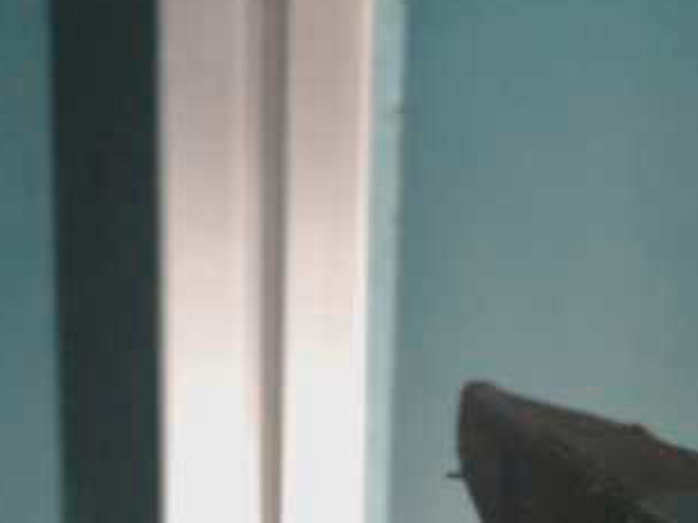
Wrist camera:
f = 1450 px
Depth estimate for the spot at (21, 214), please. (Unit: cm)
26.9
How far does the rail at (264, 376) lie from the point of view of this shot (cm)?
23.8
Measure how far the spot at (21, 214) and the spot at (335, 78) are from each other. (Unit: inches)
3.0
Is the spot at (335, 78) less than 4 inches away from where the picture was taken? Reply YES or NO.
NO
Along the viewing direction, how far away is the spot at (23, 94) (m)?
0.265
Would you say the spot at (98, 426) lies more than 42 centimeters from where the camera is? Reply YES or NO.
NO
